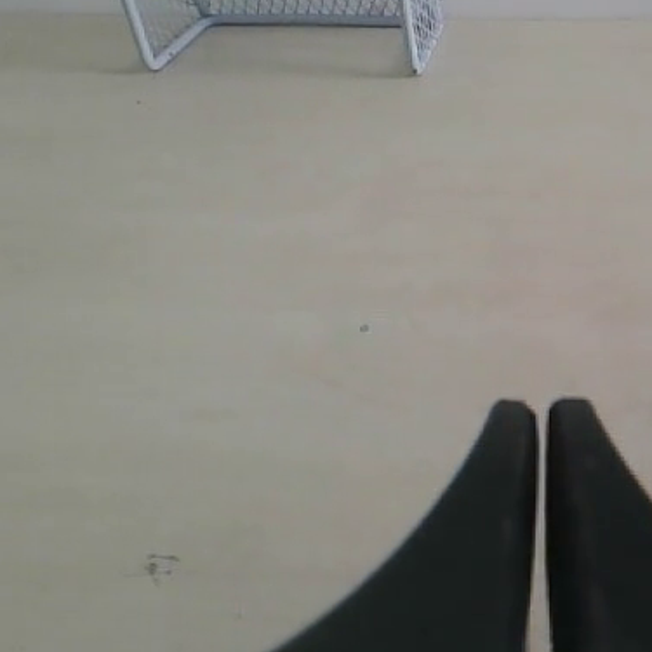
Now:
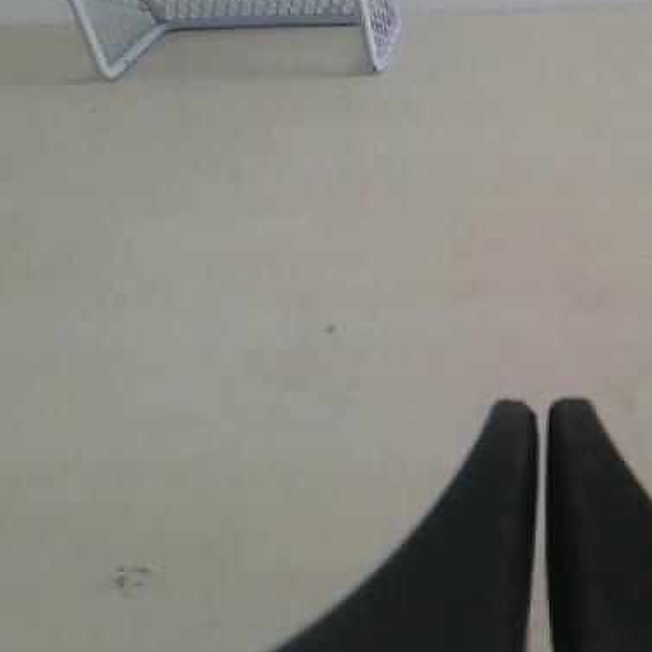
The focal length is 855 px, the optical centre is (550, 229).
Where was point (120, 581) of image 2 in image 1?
[151, 568]
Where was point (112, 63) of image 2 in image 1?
[156, 55]
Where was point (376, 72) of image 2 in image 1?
[416, 74]
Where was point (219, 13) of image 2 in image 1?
[263, 9]
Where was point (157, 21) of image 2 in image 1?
[202, 15]
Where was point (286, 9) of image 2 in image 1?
[328, 9]
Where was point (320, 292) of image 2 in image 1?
[353, 291]
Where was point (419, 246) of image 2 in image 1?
[452, 250]
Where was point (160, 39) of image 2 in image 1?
[204, 33]
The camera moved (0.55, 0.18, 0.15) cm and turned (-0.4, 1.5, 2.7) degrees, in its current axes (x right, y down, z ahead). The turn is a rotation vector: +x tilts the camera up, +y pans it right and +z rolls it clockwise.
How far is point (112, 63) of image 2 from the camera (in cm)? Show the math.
Match in image 1: (156, 55)
Lens distortion: small
With the camera's turn undone = (156, 55) rotated by (0.4, -1.5, -2.7) degrees = (120, 66)
Shift in x = 120 − 112 = 8 px, too small to triangulate
Depth ≈ 61.7 cm
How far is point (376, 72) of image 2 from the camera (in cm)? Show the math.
Match in image 1: (416, 74)
Lens distortion: small
With the camera's turn undone = (416, 74) rotated by (0.4, -1.5, -2.7) degrees = (385, 74)
Shift in x = 385 − 376 = 9 px, too small to triangulate
Depth ≈ 59.2 cm
